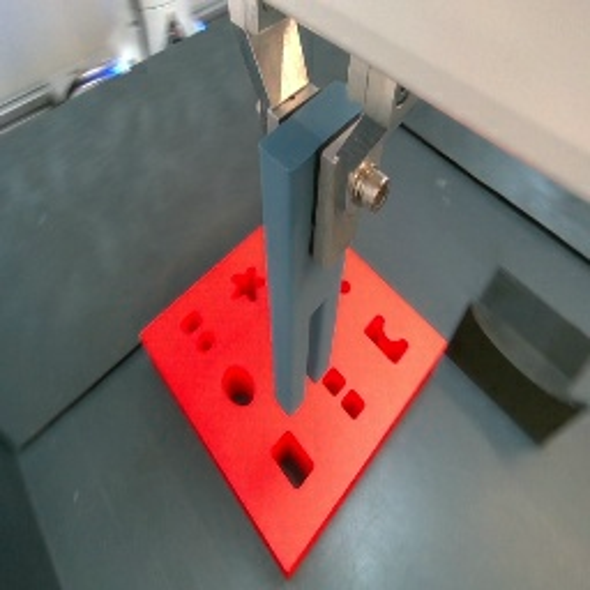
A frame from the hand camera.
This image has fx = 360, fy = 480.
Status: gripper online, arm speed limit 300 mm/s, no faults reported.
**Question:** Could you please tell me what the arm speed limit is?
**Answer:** 300 mm/s

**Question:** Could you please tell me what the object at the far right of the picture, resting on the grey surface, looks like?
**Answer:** A dark block with a curved cutout

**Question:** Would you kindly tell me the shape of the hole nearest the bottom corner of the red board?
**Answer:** A rectangle with rounded corners

**Question:** Camera-to-large red block seen at column 346, row 452 range?
**Answer:** 32.2 cm

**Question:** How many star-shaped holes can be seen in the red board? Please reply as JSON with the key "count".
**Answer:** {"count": 1}

**Question:** Estimate the camera's range to the long blue-grey bar seen at column 293, row 268.
**Answer:** 14.5 cm

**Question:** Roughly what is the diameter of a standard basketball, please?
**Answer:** About 24 cm

**Question:** Is distance camera to the spot at pixel column 540, row 395 smaller than 50 cm? Yes or no?
**Answer:** yes

**Question:** Distance of the spot at pixel column 333, row 305 from the lens?
**Answer:** 19.6 cm

